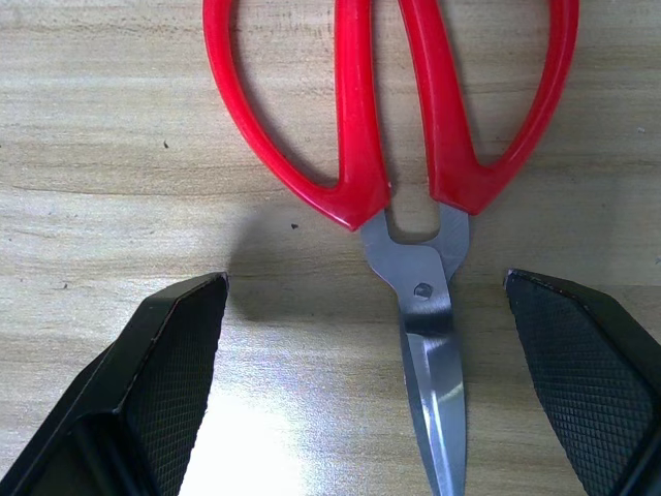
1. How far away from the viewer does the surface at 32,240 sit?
It's about 4.5 in away.
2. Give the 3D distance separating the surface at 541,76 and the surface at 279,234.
I get 3.1 in.
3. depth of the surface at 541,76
Looks like 4.0 in.
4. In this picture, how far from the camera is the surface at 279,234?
About 4.3 in.
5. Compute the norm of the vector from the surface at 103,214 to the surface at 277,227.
approx 1.9 in
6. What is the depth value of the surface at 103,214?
Roughly 4.4 in.
